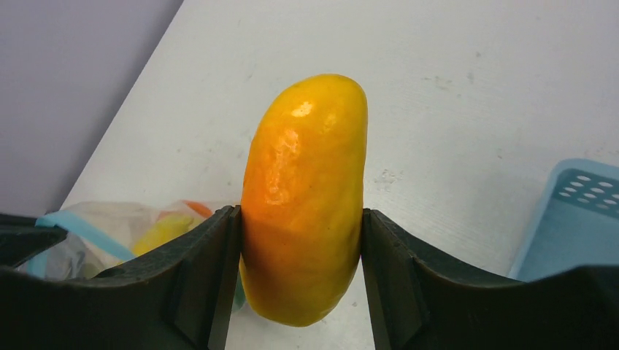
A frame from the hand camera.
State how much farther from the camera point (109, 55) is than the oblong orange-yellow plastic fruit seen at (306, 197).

about 0.516 m

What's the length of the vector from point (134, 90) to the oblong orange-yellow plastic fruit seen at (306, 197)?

about 0.686 m

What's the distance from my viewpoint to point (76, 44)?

about 0.584 m

